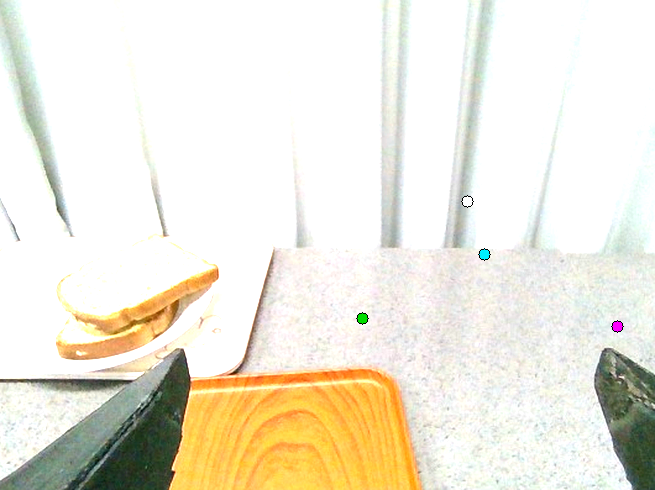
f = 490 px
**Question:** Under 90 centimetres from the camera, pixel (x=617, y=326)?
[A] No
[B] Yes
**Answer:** B

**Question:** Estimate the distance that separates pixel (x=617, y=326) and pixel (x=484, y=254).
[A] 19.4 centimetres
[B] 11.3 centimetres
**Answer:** A

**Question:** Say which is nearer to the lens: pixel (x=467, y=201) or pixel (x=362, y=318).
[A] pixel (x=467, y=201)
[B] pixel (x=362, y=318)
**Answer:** B

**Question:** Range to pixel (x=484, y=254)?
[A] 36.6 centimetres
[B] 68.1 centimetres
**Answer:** B

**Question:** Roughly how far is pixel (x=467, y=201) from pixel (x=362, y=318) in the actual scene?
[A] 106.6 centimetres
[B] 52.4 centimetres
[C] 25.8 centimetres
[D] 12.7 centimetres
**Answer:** C

